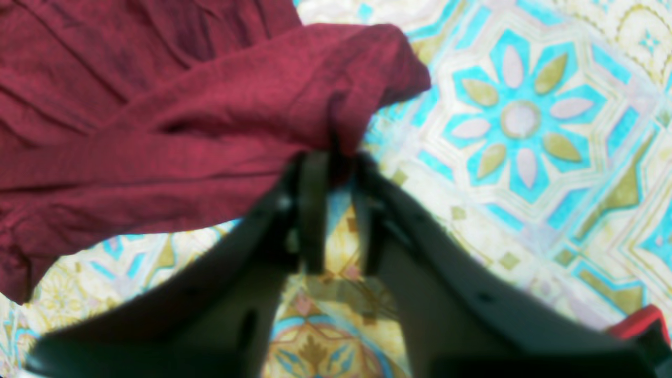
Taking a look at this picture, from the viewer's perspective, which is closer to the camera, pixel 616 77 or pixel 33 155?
pixel 616 77

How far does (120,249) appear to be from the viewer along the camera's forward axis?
7.24 inches

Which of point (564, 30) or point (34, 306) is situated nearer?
point (564, 30)

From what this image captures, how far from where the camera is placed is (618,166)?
0.126m

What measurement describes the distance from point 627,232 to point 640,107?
0.055m

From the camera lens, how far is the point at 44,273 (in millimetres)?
198

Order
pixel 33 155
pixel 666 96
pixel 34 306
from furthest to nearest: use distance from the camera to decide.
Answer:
pixel 34 306
pixel 33 155
pixel 666 96

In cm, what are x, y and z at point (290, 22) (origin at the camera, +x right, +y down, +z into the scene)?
(-2.2, -8.3, 14.2)

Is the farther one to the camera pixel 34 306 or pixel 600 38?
pixel 34 306

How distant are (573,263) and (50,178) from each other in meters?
0.276

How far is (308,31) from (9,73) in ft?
0.575

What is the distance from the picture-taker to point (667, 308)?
12.8cm

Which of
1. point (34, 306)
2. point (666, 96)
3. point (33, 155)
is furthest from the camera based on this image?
point (34, 306)

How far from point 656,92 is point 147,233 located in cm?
26.3

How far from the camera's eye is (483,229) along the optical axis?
5.56 inches

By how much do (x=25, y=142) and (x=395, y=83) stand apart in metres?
0.210

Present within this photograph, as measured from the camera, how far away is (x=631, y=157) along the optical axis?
125 millimetres

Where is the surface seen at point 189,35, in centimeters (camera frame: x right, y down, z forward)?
(-7.3, -7.7, 14.3)

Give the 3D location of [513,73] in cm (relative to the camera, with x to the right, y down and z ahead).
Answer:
(8.1, -5.3, 13.1)

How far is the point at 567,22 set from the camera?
0.124 meters

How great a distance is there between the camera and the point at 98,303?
19.3 centimetres

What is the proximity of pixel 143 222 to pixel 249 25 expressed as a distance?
0.120m

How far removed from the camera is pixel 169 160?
14.9cm
